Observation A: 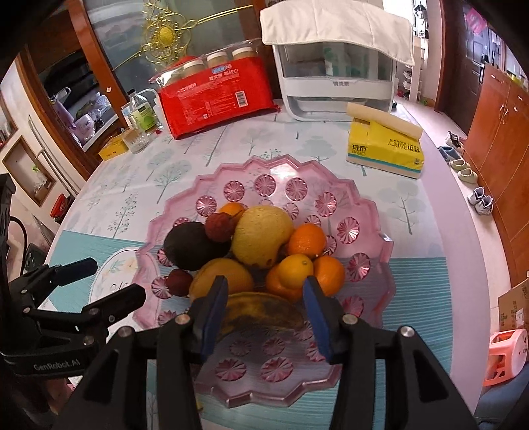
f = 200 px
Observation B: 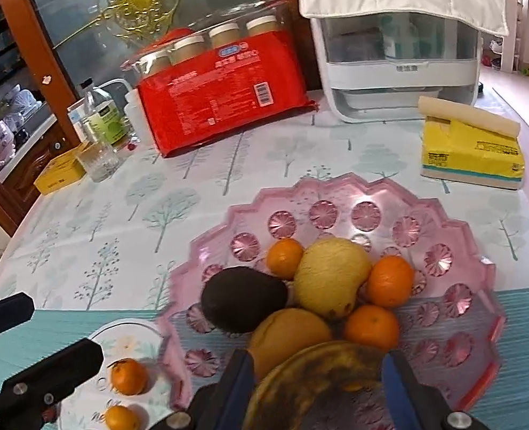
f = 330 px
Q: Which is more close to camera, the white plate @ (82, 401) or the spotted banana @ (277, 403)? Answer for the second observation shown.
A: the spotted banana
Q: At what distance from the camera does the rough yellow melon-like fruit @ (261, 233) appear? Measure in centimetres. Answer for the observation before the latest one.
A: roughly 19.8 centimeters
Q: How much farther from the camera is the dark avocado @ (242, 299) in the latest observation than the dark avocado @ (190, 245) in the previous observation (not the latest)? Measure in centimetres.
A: 4.9 centimeters
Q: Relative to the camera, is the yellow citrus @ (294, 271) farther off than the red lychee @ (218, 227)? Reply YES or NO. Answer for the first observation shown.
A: NO
